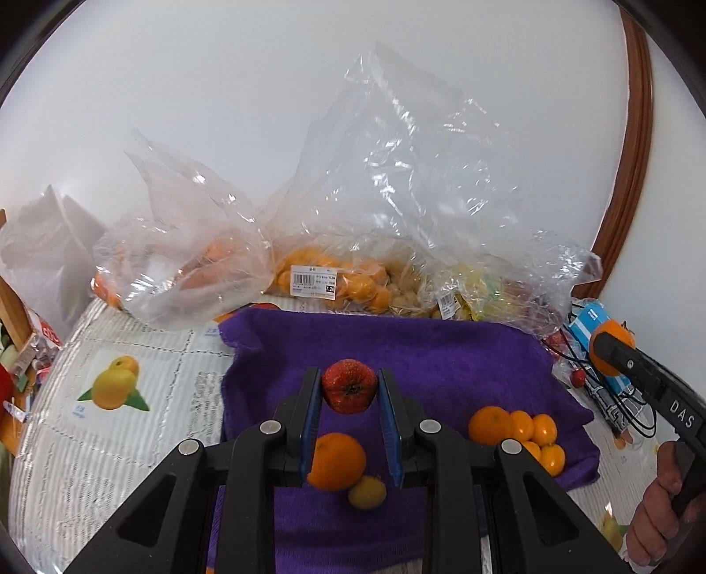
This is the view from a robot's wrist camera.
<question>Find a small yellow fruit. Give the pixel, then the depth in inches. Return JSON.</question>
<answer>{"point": [367, 492], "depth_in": 6}</answer>
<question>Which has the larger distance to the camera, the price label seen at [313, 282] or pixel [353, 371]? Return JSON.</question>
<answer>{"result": "price label seen at [313, 282]"}</answer>
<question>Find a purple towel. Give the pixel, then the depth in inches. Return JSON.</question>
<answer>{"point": [441, 353], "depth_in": 11}</answer>
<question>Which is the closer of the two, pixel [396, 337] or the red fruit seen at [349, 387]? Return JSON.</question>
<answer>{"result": "red fruit seen at [349, 387]"}</answer>
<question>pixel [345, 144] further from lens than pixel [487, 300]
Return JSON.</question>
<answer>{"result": false}</answer>
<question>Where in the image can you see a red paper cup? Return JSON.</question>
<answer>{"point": null}</answer>
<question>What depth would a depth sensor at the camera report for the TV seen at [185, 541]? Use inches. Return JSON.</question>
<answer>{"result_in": null}</answer>
